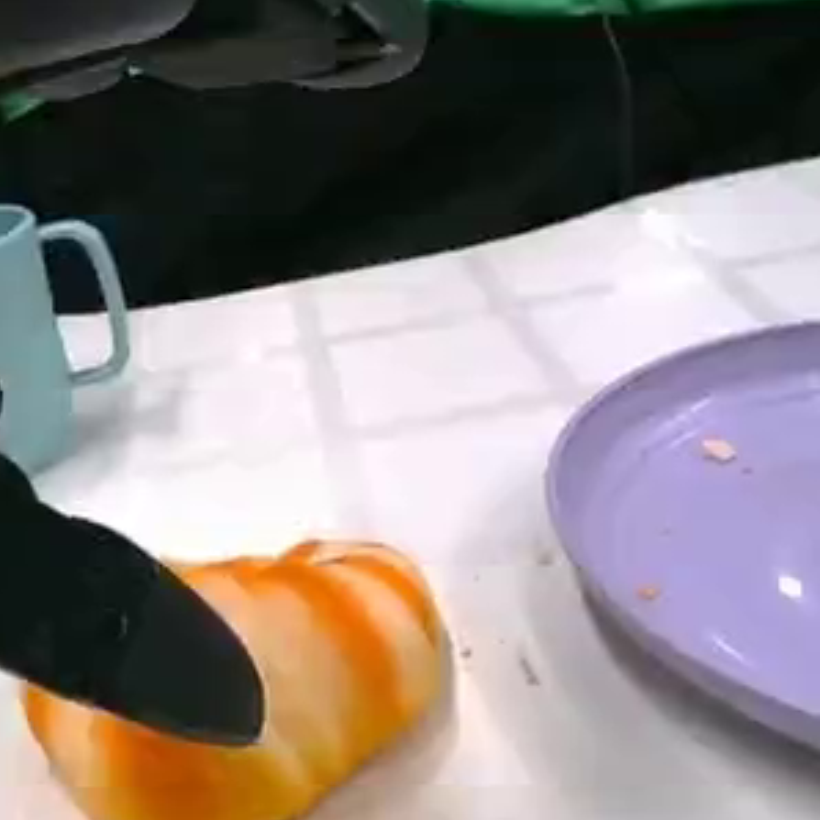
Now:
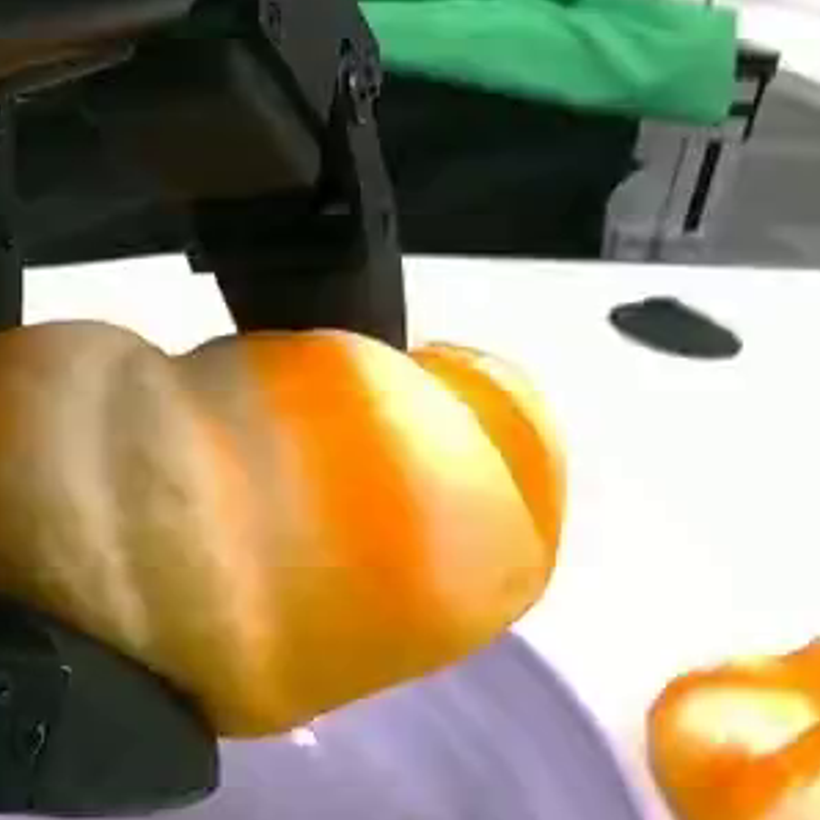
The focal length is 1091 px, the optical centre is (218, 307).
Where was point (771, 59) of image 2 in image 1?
out of view
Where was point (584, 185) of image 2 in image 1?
out of view
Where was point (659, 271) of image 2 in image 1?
out of view
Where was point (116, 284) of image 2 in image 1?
[612, 228]
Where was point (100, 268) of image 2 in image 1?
[588, 220]
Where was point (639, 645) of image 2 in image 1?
out of view
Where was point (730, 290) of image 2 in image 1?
out of view
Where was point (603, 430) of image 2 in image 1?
out of view
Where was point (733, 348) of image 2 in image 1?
out of view
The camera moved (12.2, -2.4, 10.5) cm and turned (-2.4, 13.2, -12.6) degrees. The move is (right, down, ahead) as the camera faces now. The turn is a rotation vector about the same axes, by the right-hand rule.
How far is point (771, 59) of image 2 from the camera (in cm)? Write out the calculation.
In image 1: out of view, so can't triangulate
Depth ≈ 70.9 cm
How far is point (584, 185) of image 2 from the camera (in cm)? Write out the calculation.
In image 1: out of view, so can't triangulate
Depth ≈ 72.8 cm
